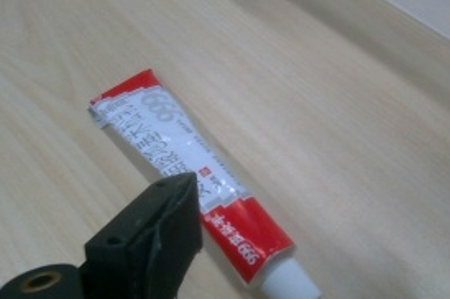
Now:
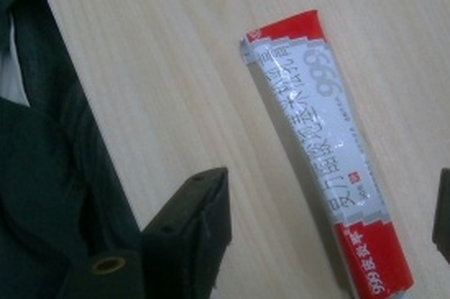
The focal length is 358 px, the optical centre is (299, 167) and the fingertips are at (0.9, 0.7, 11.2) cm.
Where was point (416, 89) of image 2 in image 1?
[255, 98]
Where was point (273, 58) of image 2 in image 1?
[114, 109]
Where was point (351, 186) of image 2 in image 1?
[204, 179]
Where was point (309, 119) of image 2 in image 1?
[153, 141]
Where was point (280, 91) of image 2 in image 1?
[123, 129]
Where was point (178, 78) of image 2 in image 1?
[39, 158]
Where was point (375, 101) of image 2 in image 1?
[222, 118]
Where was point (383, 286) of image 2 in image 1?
[257, 254]
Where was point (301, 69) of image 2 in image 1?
[140, 109]
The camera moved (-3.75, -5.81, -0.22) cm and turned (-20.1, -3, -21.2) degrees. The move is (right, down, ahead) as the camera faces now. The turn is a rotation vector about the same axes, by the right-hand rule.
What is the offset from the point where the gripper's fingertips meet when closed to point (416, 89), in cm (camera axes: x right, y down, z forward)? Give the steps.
In image 1: (255, 98)
Lens distortion: small
Without the rotation = (255, 98) rotated by (20.1, 3, 21.2) degrees = (326, -55)
Disparity in y = -55 - 89 = -144 px
Pixels from centre = -55 - 167 = -222 px
Depth = (focal length × move down - pixels from centre × move ahead) / disparity = (358 × (-5.81) - (-222) × (-0.22)) / (-144) = (-2079.98 - 48.84) / (-144) = -2128.82 / (-144) = 14.8 cm
Right of the camera = (x - centre x) × depth / focal length = (416 - 299) × 14.8 / 358 = 4.8 cm
Down from the camera = (y - centre y) × depth / focal length = (89 - 167) × 14.8 / 358 = -3.2 cm
From the fingertips = (right, down, depth) - fingertips = (4.8, -3.2, 14.8) - (0.9, 0.7, 11.2) = (3.9, -3.9, 3.6) cm
Is that point where the fingertips would close? no
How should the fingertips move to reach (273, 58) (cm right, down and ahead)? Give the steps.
In image 1: (114, 109)
Lens distortion: small
Without the rotation = (114, 109) rotated by (20.1, 3, 21.2) degrees = (171, -101)
Disparity in y = -101 - 58 = -159 px
Pixels from centre = -101 - 167 = -268 px
Depth = (focal length × move down - pixels from centre × move ahead) / disparity = (358 × (-5.81) - (-268) × (-0.22)) / (-159) = (-2079.98 - 58.96) / (-159) = -2138.94 / (-159) = 13.5 cm
Right of the camera = (x - centre x) × depth / focal length = (273 - 299) × 13.5 / 358 = -1.0 cm
Down from the camera = (y - centre y) × depth / focal length = (58 - 167) × 13.5 / 358 = -4.1 cm
From the fingertips = (right, down, depth) - fingertips = (-1.0, -4.1, 13.5) - (0.9, 0.7, 11.2) = (-1.9, -4.8, 2.3) cm
Is that point where the fingertips would close? no
